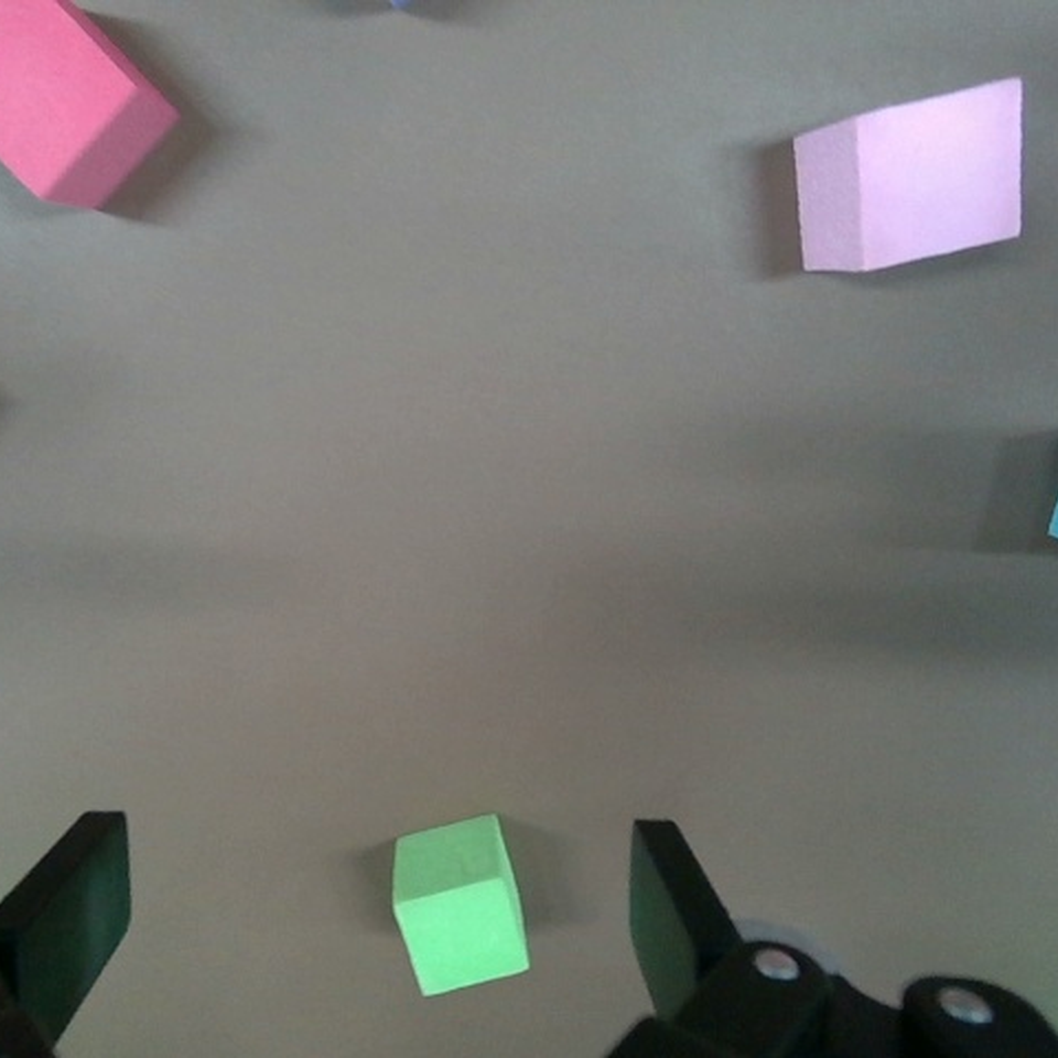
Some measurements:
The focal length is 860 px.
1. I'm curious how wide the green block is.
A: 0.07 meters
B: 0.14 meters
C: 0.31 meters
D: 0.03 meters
A
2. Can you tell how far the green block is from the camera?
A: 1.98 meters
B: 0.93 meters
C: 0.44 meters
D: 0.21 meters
C
